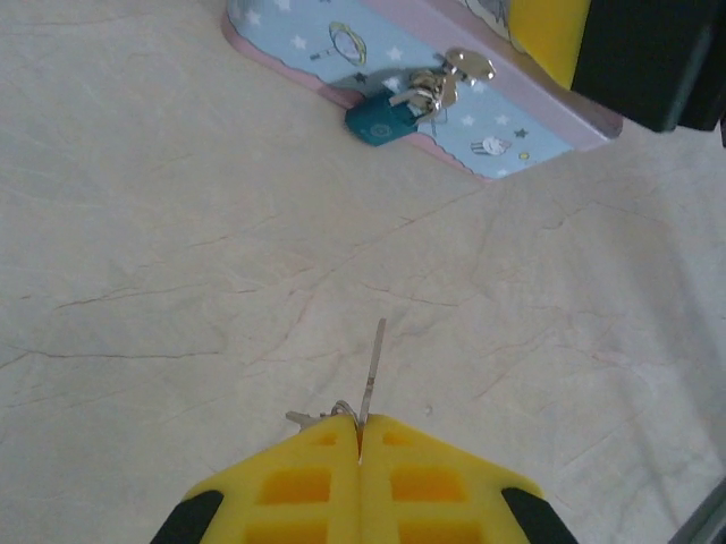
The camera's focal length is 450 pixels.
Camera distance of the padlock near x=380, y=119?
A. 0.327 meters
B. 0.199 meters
B
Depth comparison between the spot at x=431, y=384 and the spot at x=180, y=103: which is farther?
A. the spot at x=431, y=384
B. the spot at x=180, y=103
A
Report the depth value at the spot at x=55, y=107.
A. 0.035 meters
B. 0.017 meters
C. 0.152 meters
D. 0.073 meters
C
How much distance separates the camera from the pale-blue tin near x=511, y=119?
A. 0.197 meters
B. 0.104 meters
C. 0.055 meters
A
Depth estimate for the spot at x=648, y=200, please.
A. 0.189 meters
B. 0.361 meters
B
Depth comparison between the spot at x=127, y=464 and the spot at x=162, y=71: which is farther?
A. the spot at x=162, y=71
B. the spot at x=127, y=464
A
